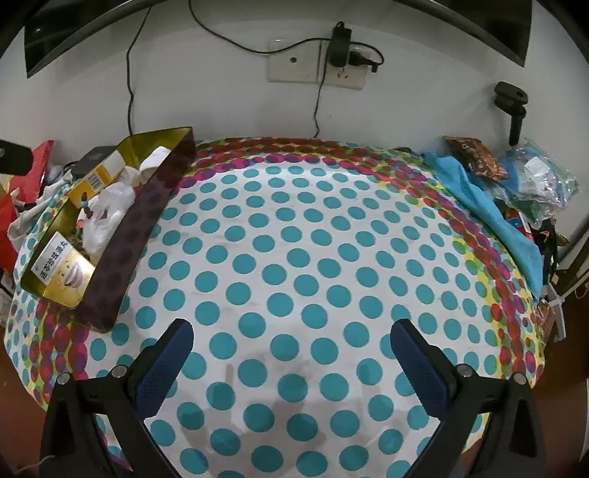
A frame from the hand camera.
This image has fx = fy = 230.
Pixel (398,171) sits 38 centimeters from the camera.
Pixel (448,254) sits 26 centimeters from the camera.
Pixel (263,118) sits 40 centimeters from the camera.
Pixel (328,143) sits 43 centimeters from the camera.
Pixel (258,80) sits 34 centimeters from the camera.
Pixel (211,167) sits 35 centimeters from the camera.
